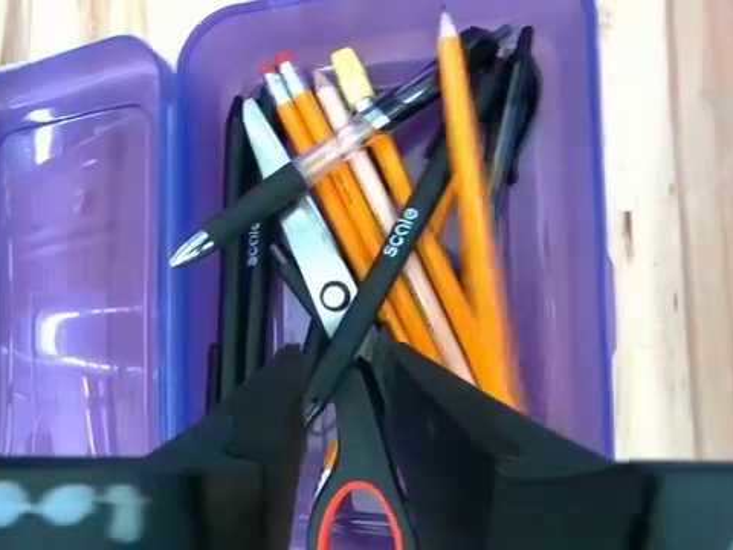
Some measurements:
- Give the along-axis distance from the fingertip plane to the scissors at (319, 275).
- 0.067 metres.
